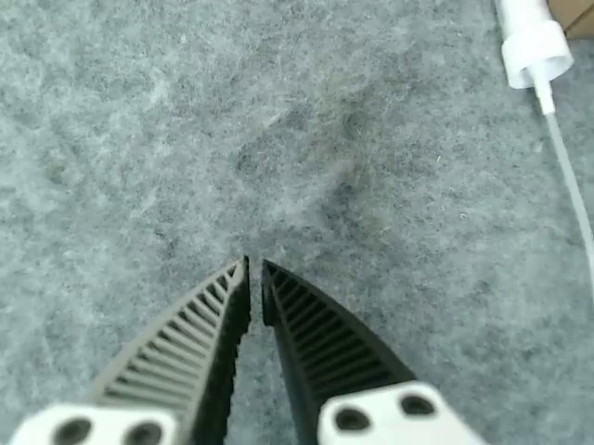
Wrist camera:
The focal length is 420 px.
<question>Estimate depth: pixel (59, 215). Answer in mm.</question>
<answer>Depth: 152mm.</answer>
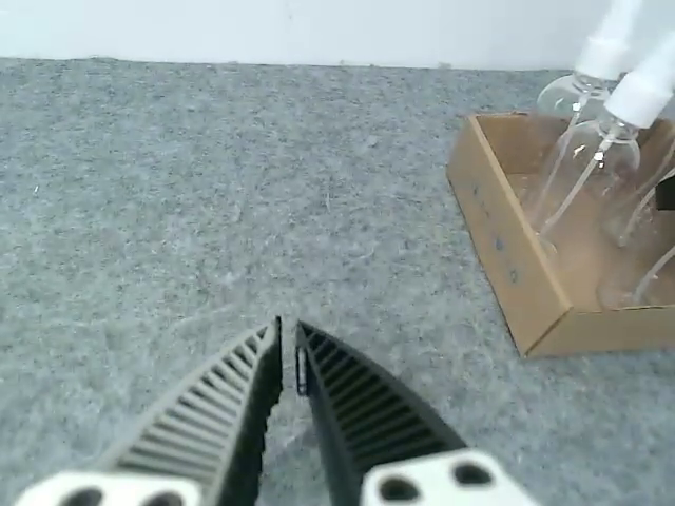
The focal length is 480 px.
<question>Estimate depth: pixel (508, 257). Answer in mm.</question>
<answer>Depth: 275mm.</answer>
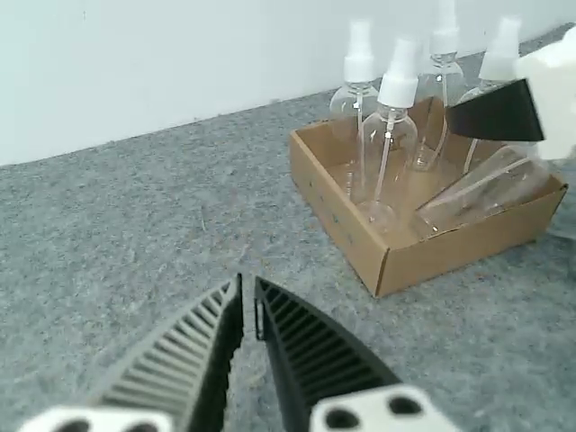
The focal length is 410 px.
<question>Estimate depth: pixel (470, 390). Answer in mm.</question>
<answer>Depth: 222mm.</answer>
